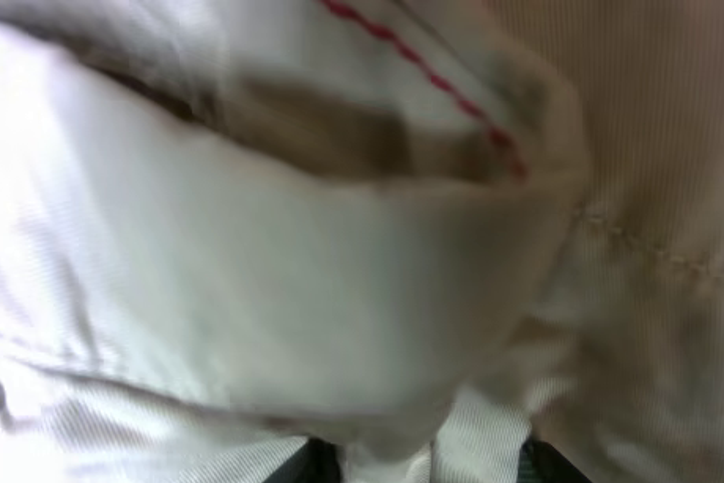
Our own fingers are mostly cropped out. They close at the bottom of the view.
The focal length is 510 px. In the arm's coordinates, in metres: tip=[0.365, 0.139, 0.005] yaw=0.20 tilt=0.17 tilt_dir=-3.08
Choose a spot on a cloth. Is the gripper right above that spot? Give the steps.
Cloth: at (468, 230)
Spot straight below the gripper: (433, 439)
Error right in the image ≈ 0.006 m
Error up in the image ≈ 0.044 m
Image right, in the arm's axes = (cos(yaw), sin(yaw)) = (cos(0.20), sin(0.20)) = (0.980, 0.199)
Image up, in the arm's axes = (-sin(yaw), cos(yaw)) = (-0.199, 0.980)
Move = error right · image right + error up · image up = 0.006 · (0.980, 0.199) + 0.044 · (-0.199, 0.980) = (-0.003, 0.044) m
Goal = tip + move = (0.365, 0.139) + (-0.003, 0.044) = (0.362, 0.183) m
Distance to move = √((-0.003)² + 0.044²) = 0.044 m
Lined up (within 0.02 m)? 0.044 ≥ 0.02, so no
